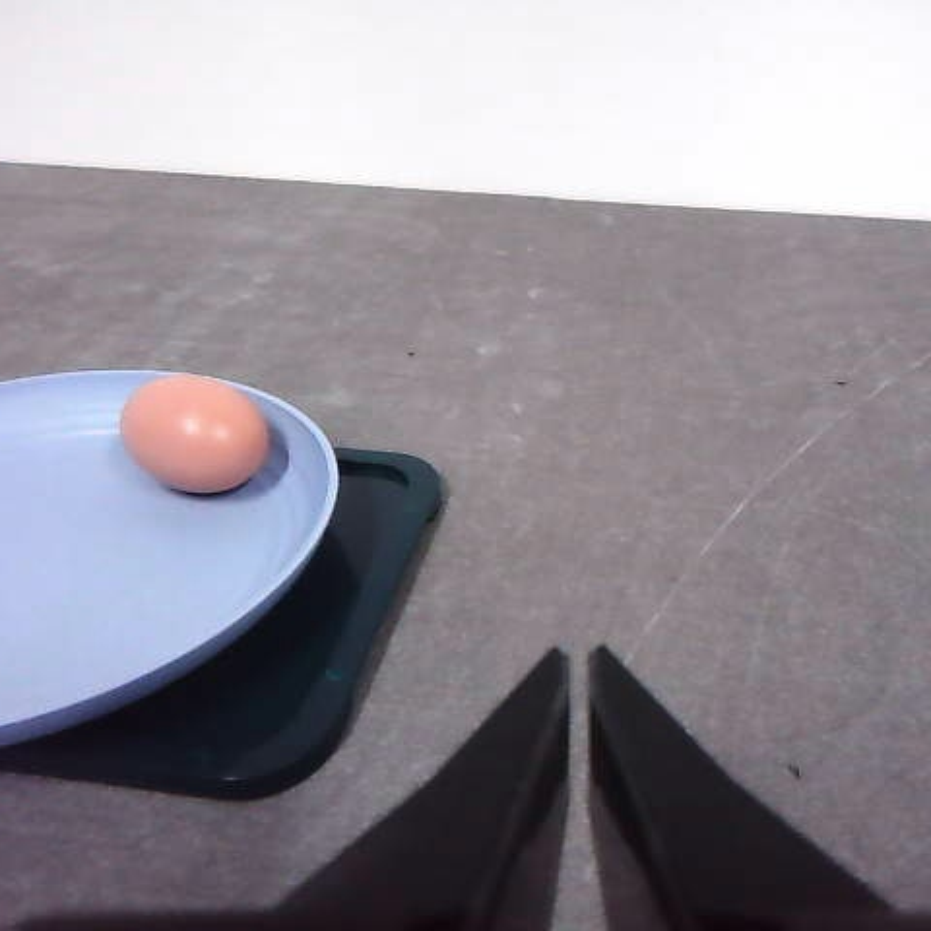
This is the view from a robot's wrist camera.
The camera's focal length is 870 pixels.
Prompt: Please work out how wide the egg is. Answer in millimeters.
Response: 54

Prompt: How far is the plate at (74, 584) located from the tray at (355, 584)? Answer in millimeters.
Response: 93

